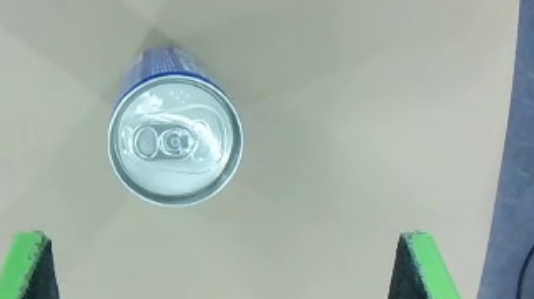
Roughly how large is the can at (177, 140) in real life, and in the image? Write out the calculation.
Actual size ≈ 5.6 cm
Edges: (123, 86), (223, 186)
Apparent size = √((223 − 123)² + (186 − 86)²) = 141 px
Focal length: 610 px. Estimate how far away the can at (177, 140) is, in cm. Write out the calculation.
Distance from the camera = focal length × actual size / apparent size = 610 × 5.6 / 141 = 24.2 cm
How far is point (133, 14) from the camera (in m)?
0.351
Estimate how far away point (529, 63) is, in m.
1.391
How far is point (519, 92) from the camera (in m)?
1.401
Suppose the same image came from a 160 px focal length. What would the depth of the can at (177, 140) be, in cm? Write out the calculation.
Distance from the camera = focal length × actual size / apparent size = 160 × 5.6 / 141 = 6.4 cm
